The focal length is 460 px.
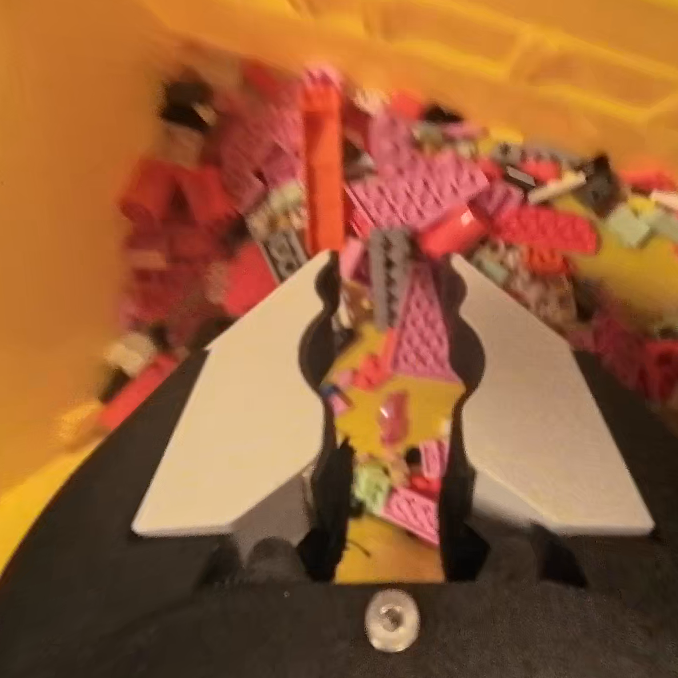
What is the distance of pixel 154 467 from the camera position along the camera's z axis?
3.02 inches

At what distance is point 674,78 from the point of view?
10.5 cm

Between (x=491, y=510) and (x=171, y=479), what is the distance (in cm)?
4.8

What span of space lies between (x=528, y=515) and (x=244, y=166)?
0.573 feet

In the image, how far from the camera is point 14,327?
172 millimetres

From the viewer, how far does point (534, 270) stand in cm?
18.5

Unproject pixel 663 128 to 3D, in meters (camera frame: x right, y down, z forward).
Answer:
(0.104, -0.067, 0.130)

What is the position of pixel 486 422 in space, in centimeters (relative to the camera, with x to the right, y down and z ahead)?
(2.6, 1.4, 7.7)

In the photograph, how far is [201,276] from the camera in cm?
21.1

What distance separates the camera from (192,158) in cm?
19.9

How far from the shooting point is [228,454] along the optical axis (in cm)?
7.7

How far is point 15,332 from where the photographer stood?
0.17 m

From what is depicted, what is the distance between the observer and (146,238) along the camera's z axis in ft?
0.66

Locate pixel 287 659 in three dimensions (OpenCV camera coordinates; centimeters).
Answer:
(-0.5, 3.2, 5.1)

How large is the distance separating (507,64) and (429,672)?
0.472 ft
